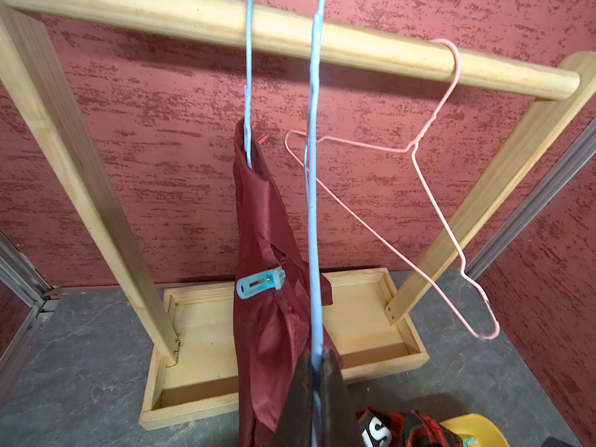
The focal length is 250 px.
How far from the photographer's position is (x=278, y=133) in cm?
43.3

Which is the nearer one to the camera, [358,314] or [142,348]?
[142,348]

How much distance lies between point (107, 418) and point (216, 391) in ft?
0.589

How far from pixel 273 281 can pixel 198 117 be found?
320 millimetres

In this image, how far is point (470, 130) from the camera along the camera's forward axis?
0.468 metres

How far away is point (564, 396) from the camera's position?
0.566 metres

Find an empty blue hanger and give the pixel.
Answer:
[312,232]

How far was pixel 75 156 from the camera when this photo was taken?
0.756ft

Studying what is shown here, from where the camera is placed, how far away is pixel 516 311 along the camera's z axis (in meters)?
0.680

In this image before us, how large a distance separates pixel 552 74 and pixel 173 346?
27.14 inches

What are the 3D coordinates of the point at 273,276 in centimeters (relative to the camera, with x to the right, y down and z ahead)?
(-1.7, 3.7, 19.0)

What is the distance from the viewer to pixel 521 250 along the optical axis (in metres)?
0.668

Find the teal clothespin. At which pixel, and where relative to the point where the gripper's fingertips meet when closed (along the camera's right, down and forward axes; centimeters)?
(260, 284), offset (-3.4, -0.8, 9.2)

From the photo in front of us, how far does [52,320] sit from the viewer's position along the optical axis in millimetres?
567

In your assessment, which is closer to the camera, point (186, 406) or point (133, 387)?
point (186, 406)

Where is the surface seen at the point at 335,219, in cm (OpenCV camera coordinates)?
(9.0, -0.8, 58.9)

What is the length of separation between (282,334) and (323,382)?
0.376ft

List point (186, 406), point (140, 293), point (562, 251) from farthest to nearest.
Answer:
1. point (562, 251)
2. point (186, 406)
3. point (140, 293)

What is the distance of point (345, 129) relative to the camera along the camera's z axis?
439 millimetres
